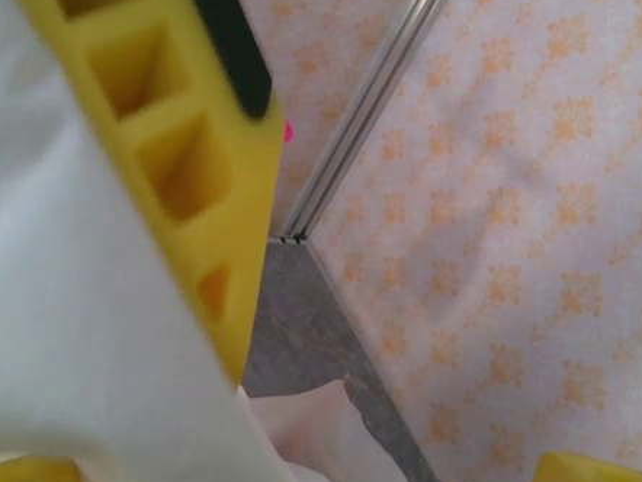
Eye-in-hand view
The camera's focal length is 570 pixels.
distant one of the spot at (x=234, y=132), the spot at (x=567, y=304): spot at (x=567, y=304)
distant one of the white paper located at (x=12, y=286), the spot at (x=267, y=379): spot at (x=267, y=379)
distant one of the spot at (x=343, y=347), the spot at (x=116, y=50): spot at (x=343, y=347)
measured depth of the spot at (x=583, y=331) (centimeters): 59.0
